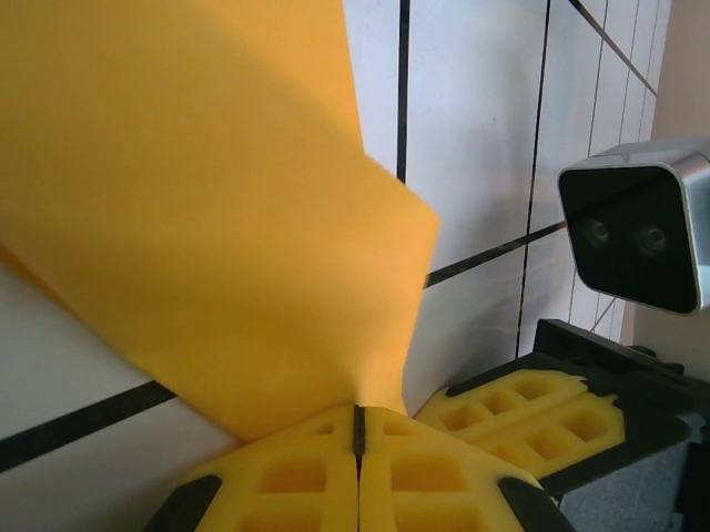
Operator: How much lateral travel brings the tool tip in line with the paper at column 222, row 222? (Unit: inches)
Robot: 0.8 inches left
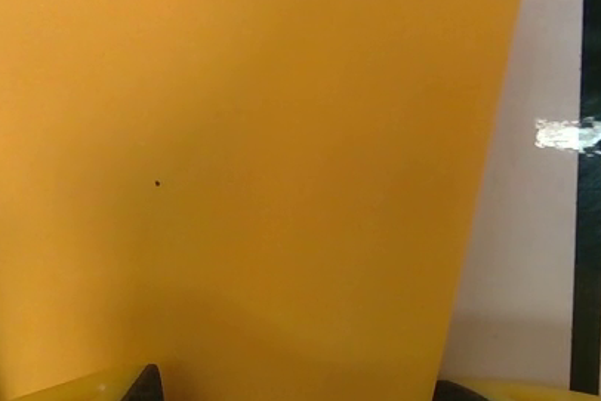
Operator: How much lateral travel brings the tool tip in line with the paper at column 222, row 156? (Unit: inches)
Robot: 0.5 inches left
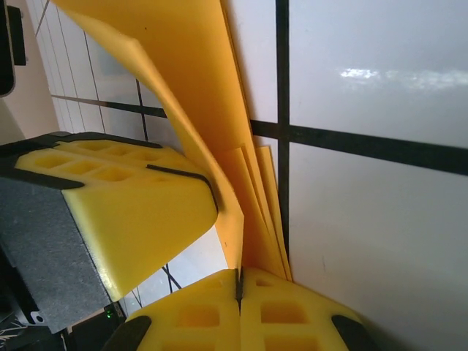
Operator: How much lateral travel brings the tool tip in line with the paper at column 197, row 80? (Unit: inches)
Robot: 0.5 inches left
